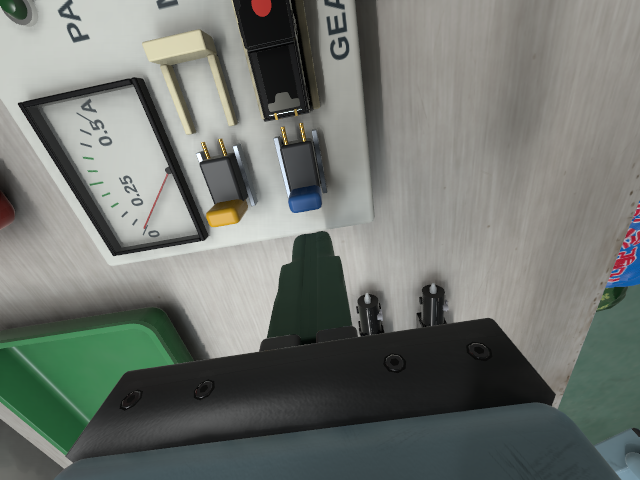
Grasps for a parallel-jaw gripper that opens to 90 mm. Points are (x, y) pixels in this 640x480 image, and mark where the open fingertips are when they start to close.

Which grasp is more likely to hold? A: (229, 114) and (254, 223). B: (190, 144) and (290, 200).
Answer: A

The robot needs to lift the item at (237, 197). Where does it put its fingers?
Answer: [[194, 182], [259, 170]]

